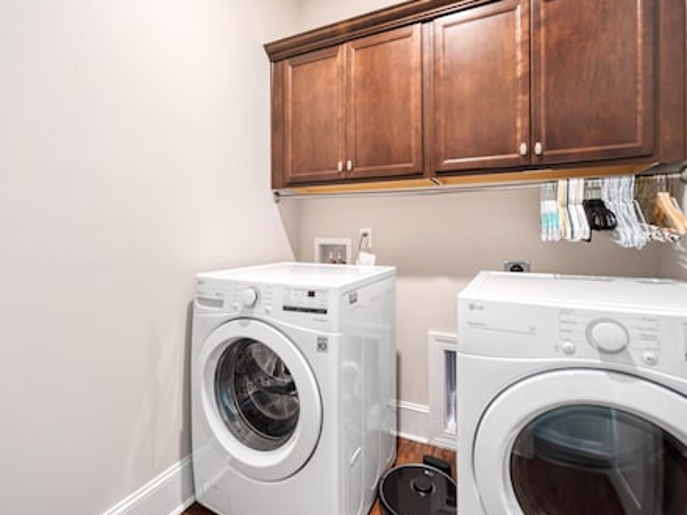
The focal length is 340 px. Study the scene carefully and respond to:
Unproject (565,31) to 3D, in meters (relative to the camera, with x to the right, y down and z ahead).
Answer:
(0.85, -0.87, 1.30)

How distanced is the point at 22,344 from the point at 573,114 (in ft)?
6.56

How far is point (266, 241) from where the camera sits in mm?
1972

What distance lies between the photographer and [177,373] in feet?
4.79

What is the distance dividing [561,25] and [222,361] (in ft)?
6.12

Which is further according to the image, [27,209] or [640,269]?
[640,269]

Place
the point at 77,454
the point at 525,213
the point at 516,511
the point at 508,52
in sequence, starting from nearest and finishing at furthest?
the point at 516,511 < the point at 77,454 < the point at 508,52 < the point at 525,213

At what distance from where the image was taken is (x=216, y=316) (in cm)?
134

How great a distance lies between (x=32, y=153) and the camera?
3.22 feet

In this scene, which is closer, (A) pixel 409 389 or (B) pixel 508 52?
(B) pixel 508 52

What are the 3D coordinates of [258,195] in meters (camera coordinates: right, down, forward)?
(-0.48, -0.35, 1.90)

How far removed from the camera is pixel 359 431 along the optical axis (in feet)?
4.32

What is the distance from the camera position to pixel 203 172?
156 cm

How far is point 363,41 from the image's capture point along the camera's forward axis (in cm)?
167

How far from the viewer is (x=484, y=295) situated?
0.98 meters

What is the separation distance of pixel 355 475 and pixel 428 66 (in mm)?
1710

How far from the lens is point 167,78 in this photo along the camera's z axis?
4.52 ft

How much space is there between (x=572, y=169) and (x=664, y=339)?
83 centimetres

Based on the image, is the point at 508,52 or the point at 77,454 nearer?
the point at 77,454

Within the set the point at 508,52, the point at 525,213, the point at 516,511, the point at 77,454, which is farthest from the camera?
the point at 525,213

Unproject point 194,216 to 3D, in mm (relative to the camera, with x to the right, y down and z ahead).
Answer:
(-672, -189, 1517)

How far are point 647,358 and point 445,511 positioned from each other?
1.06 meters

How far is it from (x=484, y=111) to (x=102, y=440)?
1.91 metres
